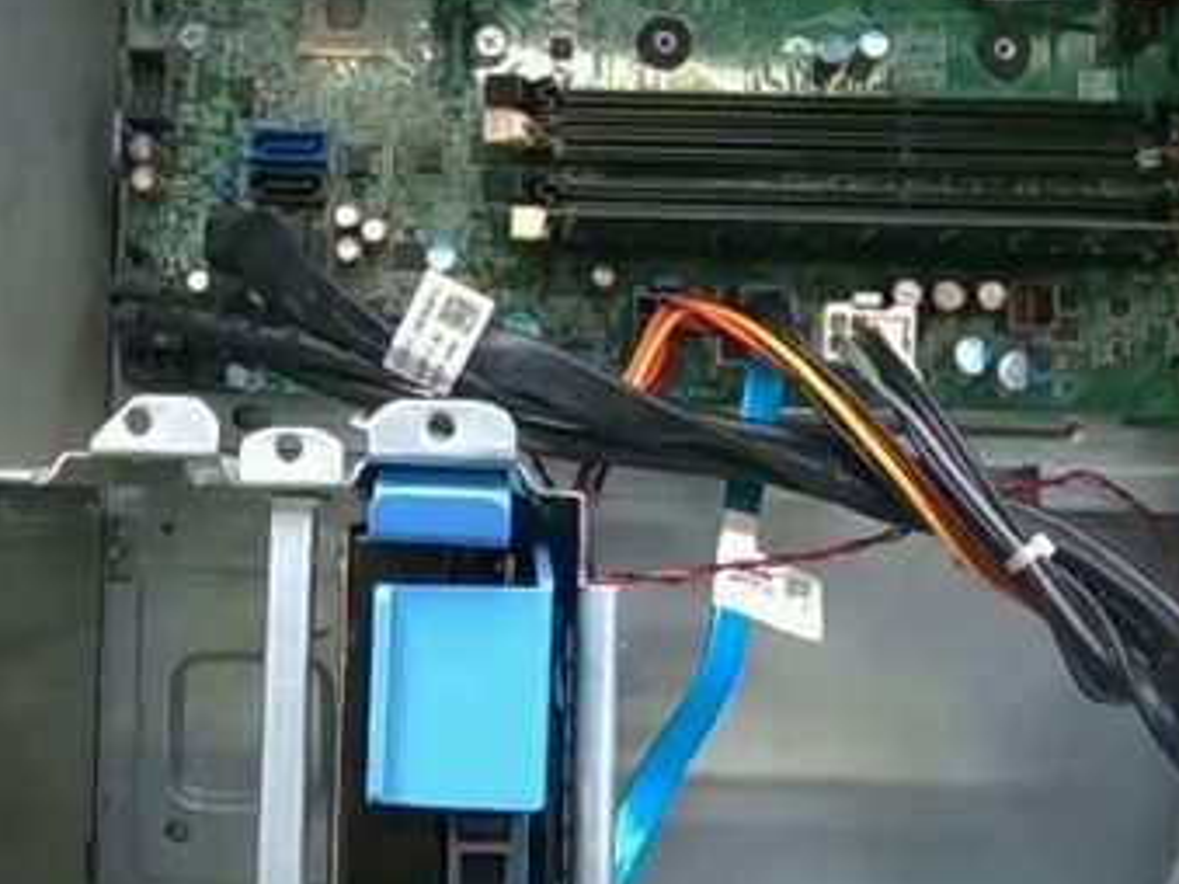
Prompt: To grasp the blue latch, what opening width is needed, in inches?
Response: 0.9 inches.

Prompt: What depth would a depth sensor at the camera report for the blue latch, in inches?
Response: 6.4 inches.

